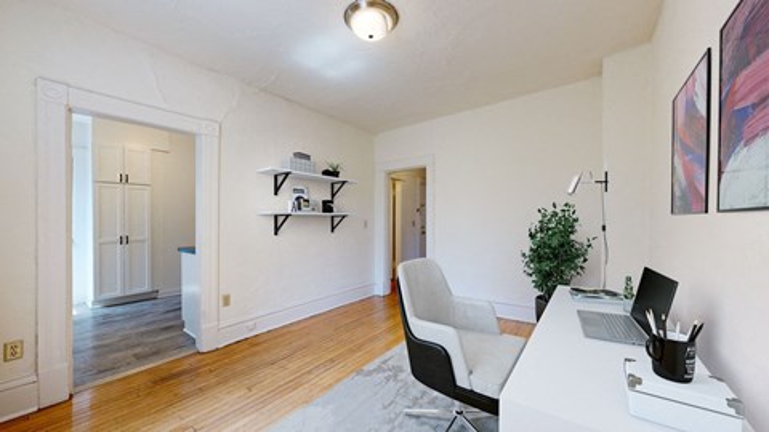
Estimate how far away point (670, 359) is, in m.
0.816
